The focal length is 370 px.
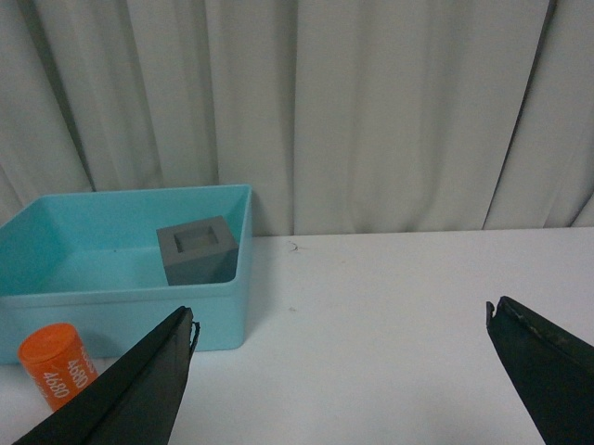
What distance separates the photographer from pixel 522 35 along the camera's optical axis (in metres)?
0.45

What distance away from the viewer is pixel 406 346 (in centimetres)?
42.5

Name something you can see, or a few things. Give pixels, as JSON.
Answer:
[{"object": "box", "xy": [122, 297]}]

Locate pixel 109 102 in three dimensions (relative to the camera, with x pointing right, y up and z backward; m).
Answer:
(-0.252, 0.167, -0.490)

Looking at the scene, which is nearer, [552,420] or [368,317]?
[552,420]

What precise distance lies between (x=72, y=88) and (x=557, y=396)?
0.60 m

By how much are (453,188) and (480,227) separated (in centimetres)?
10.2

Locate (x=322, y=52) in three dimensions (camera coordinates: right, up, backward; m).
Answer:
(0.031, 0.217, -0.457)

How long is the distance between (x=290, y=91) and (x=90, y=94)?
271 mm

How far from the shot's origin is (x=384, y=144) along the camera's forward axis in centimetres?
54.3

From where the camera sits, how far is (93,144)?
0.54m

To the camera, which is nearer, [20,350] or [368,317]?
[20,350]

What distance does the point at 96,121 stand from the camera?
0.52 m

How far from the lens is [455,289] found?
19.97 inches

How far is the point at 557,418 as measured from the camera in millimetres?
79

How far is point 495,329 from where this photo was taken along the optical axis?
99 millimetres

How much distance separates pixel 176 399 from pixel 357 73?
18.62 inches

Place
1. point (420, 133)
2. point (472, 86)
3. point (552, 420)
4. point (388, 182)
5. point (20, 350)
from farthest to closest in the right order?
point (388, 182)
point (420, 133)
point (472, 86)
point (20, 350)
point (552, 420)
